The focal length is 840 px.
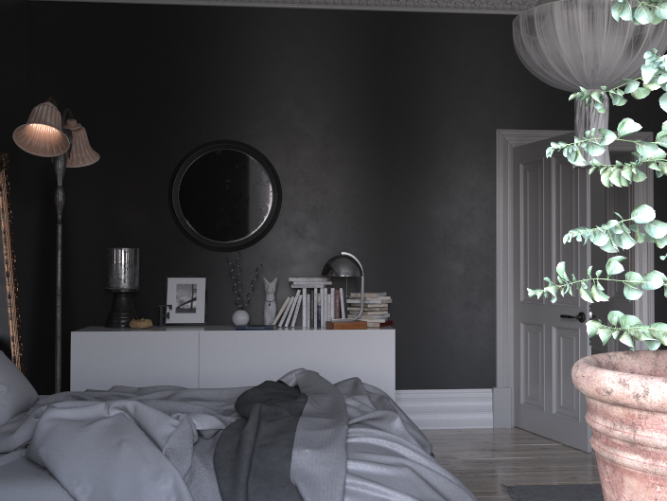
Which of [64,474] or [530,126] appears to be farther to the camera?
[530,126]

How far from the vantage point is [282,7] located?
7028 mm

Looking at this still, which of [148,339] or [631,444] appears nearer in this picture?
[631,444]

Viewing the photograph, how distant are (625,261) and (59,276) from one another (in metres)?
4.80

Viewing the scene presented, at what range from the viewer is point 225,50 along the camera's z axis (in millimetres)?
7018

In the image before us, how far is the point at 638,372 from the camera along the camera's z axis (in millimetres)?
1166

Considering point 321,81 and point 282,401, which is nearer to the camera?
point 282,401

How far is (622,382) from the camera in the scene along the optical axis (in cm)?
93

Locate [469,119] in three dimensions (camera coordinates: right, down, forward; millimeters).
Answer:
(1162, -1114, 7093)

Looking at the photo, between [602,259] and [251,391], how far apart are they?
958 centimetres

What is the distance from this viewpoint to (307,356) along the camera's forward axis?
6.35m

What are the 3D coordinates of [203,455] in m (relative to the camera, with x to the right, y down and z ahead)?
(-0.50, 0.80, 3.31)

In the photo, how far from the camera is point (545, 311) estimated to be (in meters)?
6.60

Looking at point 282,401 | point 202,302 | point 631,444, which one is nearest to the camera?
point 631,444

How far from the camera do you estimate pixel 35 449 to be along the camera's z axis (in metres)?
3.31

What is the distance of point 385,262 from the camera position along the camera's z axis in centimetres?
704

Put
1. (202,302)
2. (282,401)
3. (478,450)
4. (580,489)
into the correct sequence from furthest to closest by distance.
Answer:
(202,302), (478,450), (580,489), (282,401)

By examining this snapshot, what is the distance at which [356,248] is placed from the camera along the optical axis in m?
7.03

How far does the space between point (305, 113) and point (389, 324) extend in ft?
6.21

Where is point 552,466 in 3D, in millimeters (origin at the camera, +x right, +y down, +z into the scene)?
(1499, 1474, 5665)

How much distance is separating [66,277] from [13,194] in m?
0.78

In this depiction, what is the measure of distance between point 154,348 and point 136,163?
1609 mm

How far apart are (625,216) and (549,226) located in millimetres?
1289
